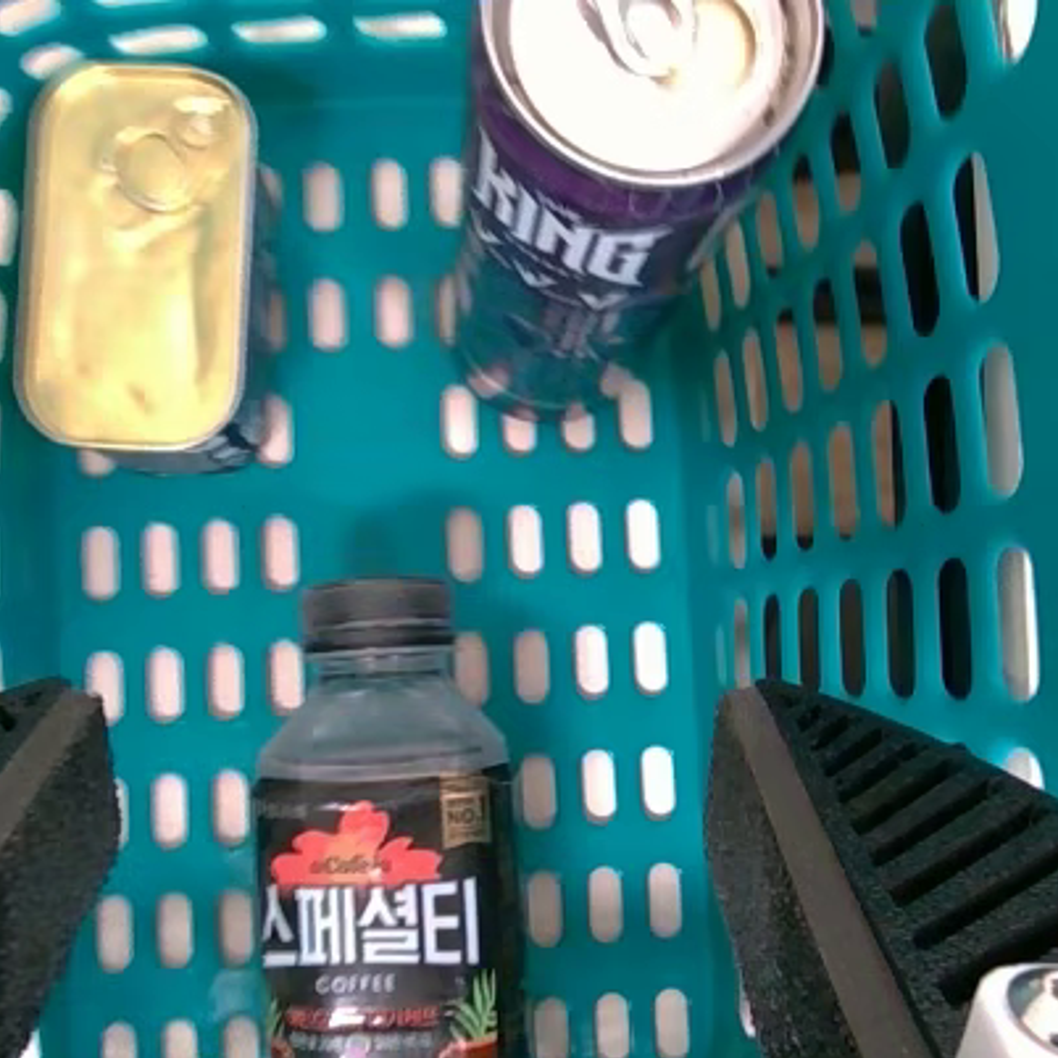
If the image were rotated by two quarter turns, would the basket near column 959, row 461 sit on the right or left? left
Relative to the black cap near column 361, row 611, is the camera's pointing error a leftward one? no
Sorting the bottle near column 390, row 906 and the black cap near column 361, row 611 by pixel row counted from the top, smallest first, which ends up first in the list: the black cap near column 361, row 611 or the bottle near column 390, row 906? the black cap
